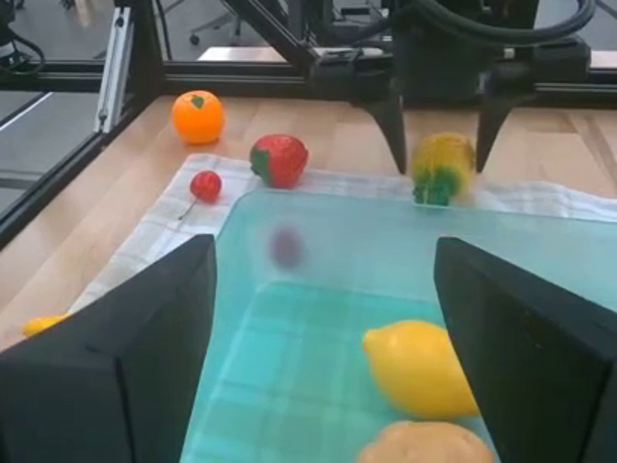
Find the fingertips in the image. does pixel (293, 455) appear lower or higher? lower
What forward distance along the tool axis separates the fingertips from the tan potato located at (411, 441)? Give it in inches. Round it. about 2 inches
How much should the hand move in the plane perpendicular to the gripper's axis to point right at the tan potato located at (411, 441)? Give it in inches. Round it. 2 inches right, 4 inches down
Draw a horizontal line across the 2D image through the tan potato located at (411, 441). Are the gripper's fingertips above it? yes
